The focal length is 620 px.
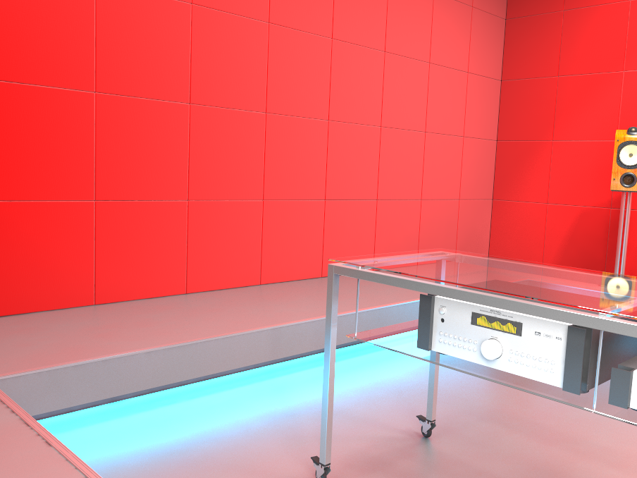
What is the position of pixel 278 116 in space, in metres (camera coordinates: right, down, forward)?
(-0.23, -0.71, 3.65)

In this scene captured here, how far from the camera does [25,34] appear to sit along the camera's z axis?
105 inches

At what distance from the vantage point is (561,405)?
8.58 ft

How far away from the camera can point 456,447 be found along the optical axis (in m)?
2.18

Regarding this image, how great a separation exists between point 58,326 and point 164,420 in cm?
66

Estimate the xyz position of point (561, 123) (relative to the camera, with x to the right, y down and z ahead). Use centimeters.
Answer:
(191, -90, 487)

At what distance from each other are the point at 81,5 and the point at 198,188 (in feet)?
3.36

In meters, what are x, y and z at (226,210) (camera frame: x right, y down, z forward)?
(-0.51, -0.16, 3.47)

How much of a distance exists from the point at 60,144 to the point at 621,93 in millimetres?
3838

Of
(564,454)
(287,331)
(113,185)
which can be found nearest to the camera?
(564,454)

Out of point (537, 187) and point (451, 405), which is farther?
point (537, 187)

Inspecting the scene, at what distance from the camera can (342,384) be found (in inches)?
109

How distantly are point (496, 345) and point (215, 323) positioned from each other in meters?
1.57

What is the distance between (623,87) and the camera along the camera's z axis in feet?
14.8

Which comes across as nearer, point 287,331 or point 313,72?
point 287,331

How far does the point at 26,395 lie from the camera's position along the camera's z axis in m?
2.05

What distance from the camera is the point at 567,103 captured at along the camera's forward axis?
4.83m

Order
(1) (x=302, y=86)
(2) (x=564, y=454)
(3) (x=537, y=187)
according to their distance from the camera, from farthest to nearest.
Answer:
1. (3) (x=537, y=187)
2. (1) (x=302, y=86)
3. (2) (x=564, y=454)

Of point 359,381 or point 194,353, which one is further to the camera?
point 359,381

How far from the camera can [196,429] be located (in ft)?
7.38

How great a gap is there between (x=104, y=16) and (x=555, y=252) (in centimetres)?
372

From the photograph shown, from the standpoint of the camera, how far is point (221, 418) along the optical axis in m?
2.35

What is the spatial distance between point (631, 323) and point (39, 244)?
2448 millimetres
